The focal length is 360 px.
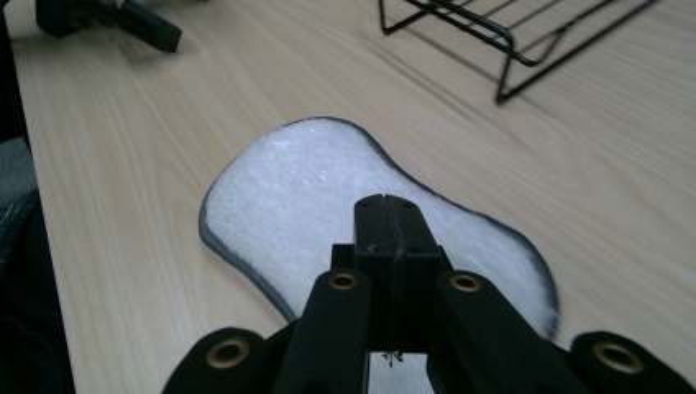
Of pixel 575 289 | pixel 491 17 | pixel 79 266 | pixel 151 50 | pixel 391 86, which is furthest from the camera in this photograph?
pixel 151 50

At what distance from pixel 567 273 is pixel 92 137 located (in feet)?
0.958

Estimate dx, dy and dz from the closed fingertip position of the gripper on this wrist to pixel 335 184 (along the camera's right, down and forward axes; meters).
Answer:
(-0.015, -0.013, 0.074)

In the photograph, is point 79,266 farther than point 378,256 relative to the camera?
Yes

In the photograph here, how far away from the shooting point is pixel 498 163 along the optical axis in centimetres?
18.7

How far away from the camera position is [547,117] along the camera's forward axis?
20.0cm

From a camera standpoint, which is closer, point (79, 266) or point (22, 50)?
point (79, 266)

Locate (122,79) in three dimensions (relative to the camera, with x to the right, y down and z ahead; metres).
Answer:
(-0.176, -0.092, 0.277)

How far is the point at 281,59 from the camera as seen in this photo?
26.3 cm

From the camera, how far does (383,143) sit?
205 millimetres

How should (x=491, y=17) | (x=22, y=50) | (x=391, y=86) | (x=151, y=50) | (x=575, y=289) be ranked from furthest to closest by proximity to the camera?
(x=22, y=50), (x=151, y=50), (x=491, y=17), (x=391, y=86), (x=575, y=289)

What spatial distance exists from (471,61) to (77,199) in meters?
0.260

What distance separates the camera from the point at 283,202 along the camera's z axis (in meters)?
0.185

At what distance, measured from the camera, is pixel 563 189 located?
0.173 m

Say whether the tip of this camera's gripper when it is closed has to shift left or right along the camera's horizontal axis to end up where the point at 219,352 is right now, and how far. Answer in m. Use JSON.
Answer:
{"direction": "left", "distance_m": 0.029}

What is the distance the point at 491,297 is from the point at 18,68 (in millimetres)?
421

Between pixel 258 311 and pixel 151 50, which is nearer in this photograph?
pixel 258 311

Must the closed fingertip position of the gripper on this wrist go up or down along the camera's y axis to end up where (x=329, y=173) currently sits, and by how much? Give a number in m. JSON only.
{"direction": "up", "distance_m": 0.019}

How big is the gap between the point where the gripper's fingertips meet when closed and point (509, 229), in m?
0.084

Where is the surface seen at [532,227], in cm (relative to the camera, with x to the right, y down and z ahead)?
(8.6, 1.4, 16.4)

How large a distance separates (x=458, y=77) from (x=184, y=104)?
187mm

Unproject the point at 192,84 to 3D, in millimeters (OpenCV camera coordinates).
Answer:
(-113, -82, 261)

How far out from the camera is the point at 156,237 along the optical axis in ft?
0.615

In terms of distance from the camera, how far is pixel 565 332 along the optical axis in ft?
0.452

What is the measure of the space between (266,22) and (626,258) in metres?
0.292

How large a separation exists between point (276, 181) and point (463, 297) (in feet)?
0.471

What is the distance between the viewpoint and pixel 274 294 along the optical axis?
16.0cm
